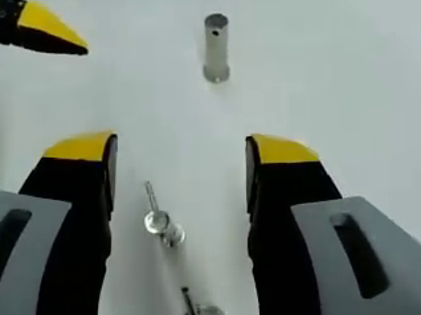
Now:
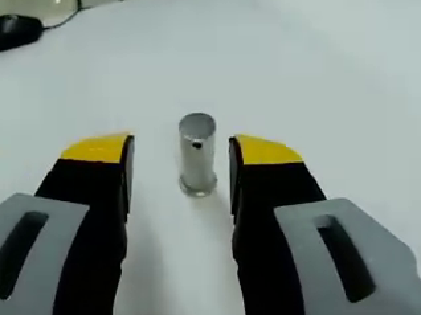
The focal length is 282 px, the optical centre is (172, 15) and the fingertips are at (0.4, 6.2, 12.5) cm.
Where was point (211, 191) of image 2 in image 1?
[226, 78]
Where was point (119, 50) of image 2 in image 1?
out of view
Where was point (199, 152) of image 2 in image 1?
[217, 40]
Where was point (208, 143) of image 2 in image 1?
[223, 32]
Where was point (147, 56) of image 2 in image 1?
out of view
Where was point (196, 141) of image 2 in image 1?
[215, 30]
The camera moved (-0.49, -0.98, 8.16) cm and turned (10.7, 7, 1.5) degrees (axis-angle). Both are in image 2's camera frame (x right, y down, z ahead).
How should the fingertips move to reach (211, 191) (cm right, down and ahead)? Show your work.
In image 1: (226, 78)
Lens distortion: too large to triangulate
Estimated depth ≈ 15.7 cm
Right of the camera ≈ 2.5 cm
Down from the camera ≈ 11.5 cm
Offset = (right, down, depth) - fingertips = (2.5, 11.5, 15.7) - (0.4, 6.2, 12.5) = (2.1, 5.3, 3.2) cm
Between the fingers? no
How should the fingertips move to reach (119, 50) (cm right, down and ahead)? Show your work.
In image 1: out of view, so can't triangulate
Estimated depth ≈ 31.5 cm
Right of the camera ≈ -6.0 cm
Down from the camera ≈ 4.1 cm
Offset = (right, down, depth) - fingertips = (-6.0, 4.1, 31.5) - (0.4, 6.2, 12.5) = (-6.4, -2.1, 19.0) cm
Between the fingers? no
